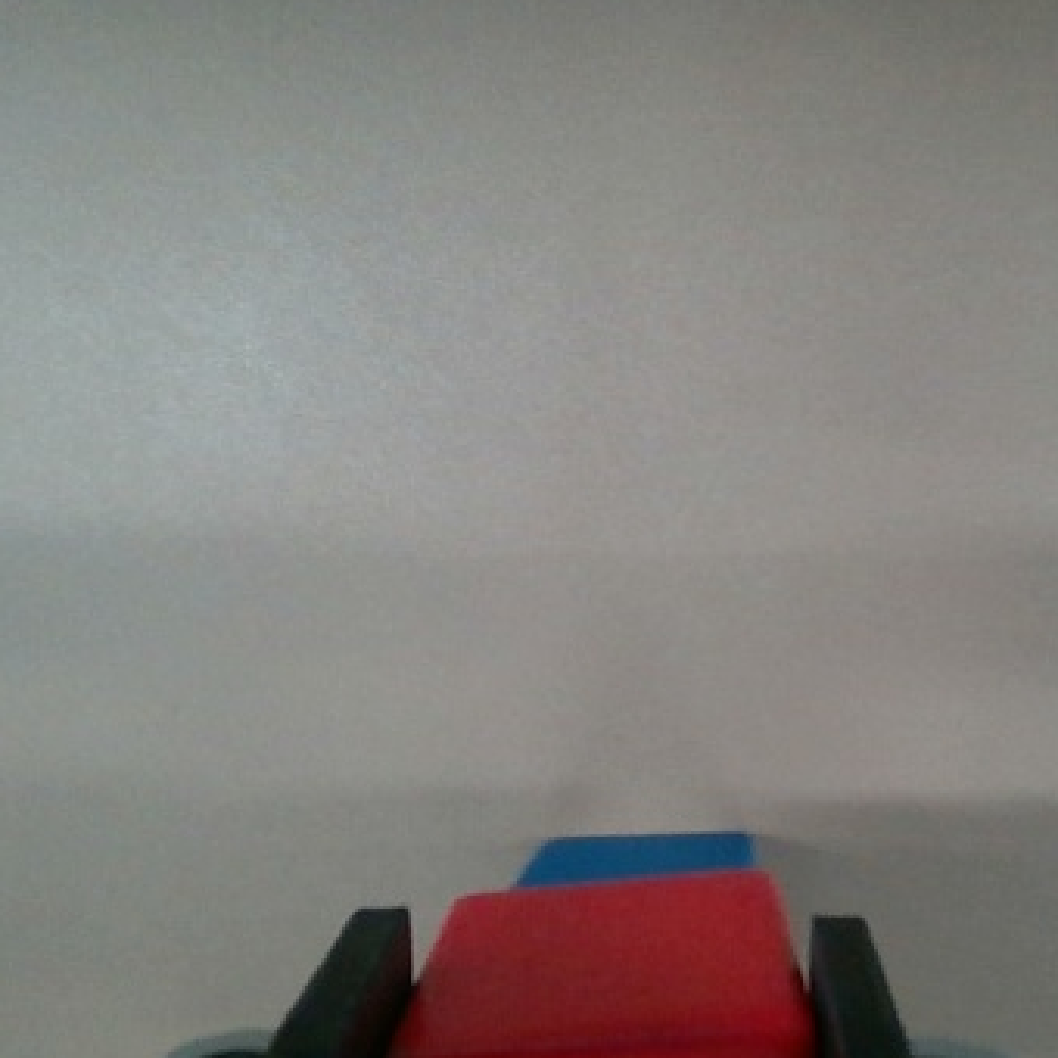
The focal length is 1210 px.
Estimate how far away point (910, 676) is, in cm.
26.3
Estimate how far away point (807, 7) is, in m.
0.254
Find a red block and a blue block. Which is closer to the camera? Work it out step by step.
Red block: pixel (605, 1053), depth ≈ 13.7 cm
Blue block: pixel (599, 857), depth ≈ 26.5 cm
Depths: 13.7 < 26.5
Answer: red block
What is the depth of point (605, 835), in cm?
27.4
